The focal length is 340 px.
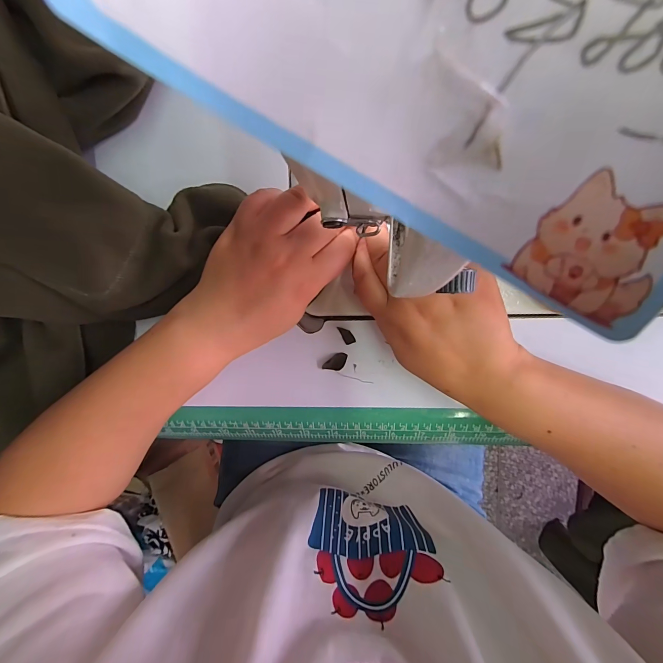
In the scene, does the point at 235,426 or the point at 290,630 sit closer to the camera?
the point at 290,630

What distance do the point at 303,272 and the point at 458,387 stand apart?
128mm

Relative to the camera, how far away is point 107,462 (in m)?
0.233

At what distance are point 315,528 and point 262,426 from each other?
0.322ft

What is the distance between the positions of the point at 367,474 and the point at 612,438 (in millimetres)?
258

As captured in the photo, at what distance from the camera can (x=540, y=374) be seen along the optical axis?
0.214 meters

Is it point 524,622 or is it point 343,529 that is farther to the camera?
point 343,529

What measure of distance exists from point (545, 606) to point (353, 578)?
0.418 feet

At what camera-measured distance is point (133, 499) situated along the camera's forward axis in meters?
0.780

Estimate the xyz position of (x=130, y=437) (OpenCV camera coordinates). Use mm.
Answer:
(-138, 73, 232)

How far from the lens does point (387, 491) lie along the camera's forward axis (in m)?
0.366

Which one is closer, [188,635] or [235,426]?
[188,635]

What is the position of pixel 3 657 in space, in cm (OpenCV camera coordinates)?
(-16.6, 16.6, 17.1)

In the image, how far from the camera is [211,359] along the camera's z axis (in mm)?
234

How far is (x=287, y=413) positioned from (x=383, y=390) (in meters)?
0.085

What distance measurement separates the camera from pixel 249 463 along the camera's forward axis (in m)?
0.469

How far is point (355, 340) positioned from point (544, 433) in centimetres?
14.5

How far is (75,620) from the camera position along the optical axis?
19.2 centimetres

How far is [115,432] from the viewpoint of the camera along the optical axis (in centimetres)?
22.3

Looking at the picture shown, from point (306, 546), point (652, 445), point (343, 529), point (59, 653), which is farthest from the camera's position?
point (343, 529)

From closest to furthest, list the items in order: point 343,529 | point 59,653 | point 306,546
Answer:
point 59,653 < point 306,546 < point 343,529

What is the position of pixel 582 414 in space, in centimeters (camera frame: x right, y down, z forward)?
(15.6, 5.1, 20.9)

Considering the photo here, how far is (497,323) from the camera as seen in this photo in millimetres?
210
